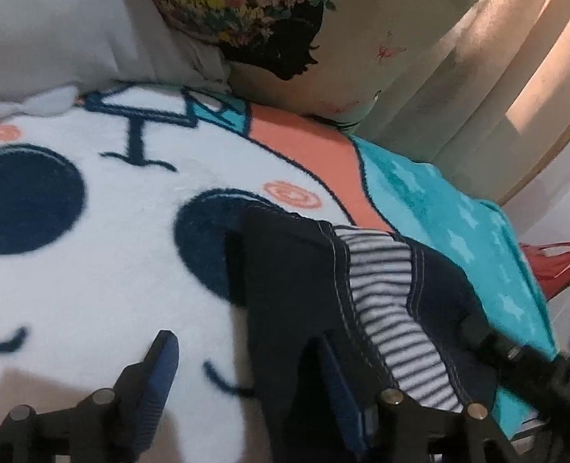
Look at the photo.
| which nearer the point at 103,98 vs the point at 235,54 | point at 103,98 |
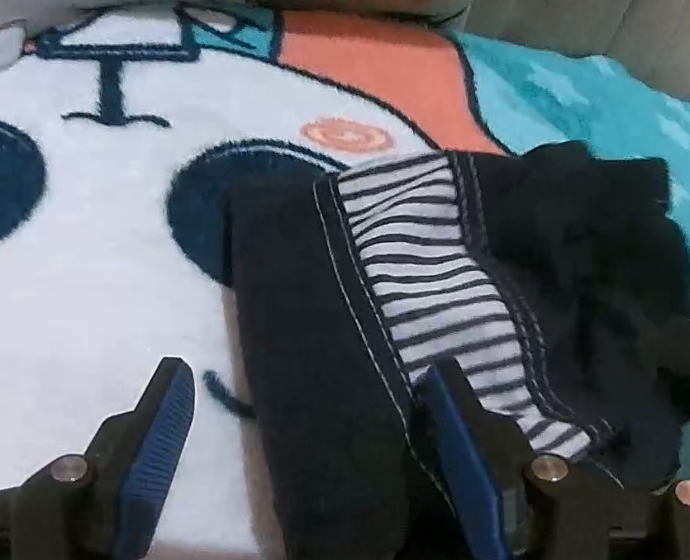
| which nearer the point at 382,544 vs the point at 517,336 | point at 382,544 |
